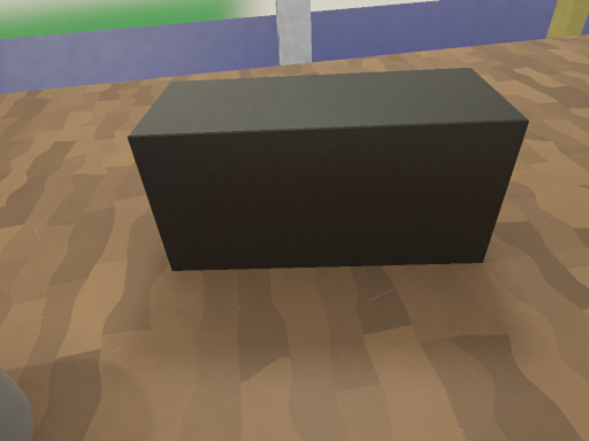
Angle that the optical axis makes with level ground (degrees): 38 degrees
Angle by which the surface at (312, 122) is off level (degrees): 1 degree
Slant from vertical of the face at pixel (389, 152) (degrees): 0 degrees
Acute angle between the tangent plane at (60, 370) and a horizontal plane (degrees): 0 degrees
